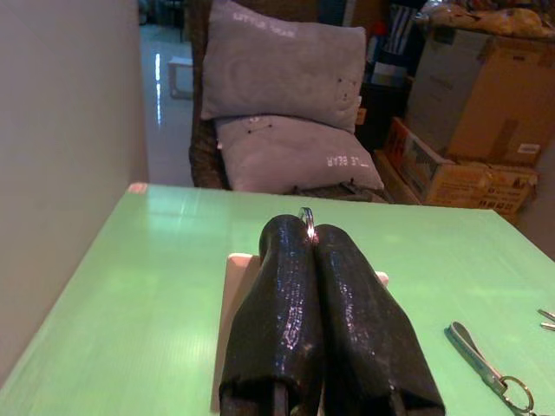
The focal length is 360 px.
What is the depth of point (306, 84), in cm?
82.9
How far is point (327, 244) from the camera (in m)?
0.082
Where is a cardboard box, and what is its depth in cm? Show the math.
Location: (480, 104)
Edges: (475, 160), (493, 35)
Apparent size = √((493 − 475)² + (160 − 35)²) = 126 px
Actual size ≈ 32.3 cm
Depth = focal length × actual size ÷ apparent size = 360 × 32.3 ÷ 126 = 92.3 cm
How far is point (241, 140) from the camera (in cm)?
80.4
